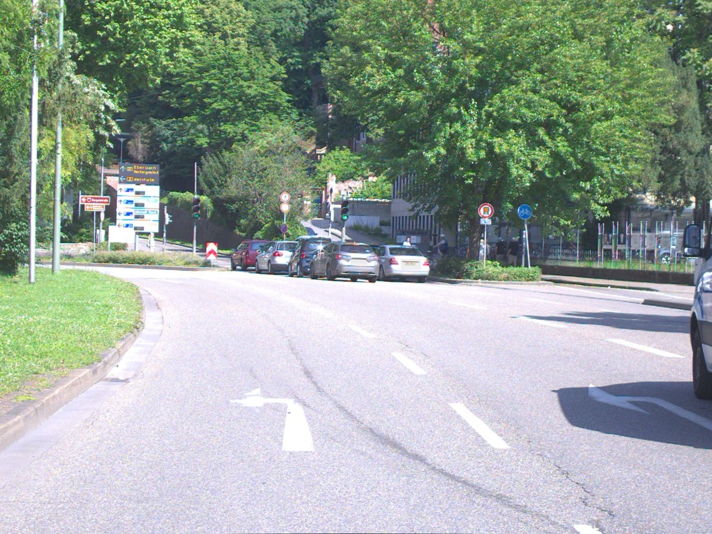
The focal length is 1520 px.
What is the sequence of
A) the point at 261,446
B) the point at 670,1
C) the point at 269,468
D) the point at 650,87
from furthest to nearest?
the point at 670,1, the point at 650,87, the point at 261,446, the point at 269,468

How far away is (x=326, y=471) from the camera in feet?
32.8

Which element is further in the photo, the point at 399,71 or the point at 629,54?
the point at 399,71

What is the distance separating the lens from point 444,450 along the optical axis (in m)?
10.9

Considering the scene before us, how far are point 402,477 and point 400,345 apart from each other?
11494mm

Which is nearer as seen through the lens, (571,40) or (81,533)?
(81,533)

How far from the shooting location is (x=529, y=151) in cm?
5768

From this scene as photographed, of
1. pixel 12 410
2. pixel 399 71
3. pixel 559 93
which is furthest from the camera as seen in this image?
pixel 399 71

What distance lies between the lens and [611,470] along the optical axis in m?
9.95

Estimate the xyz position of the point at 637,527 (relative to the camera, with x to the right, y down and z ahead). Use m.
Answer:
(1.48, 1.37, 8.06)

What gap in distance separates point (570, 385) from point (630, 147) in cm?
4698

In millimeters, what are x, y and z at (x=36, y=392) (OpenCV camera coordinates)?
(-2773, 1083, 13233)

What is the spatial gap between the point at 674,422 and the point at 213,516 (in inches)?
216

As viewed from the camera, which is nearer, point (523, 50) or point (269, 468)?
point (269, 468)

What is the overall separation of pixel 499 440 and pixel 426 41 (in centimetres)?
5244

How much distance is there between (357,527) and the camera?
26.4ft

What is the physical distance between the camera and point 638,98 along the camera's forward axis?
202 feet

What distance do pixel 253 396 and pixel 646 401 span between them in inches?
147

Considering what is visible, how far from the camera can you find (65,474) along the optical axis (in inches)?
384

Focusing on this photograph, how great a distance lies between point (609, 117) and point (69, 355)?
45.1m

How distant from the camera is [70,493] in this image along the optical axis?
9.05m

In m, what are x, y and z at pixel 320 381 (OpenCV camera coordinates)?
(-0.38, 1.21, 16.19)

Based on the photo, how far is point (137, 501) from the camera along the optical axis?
8.83 metres
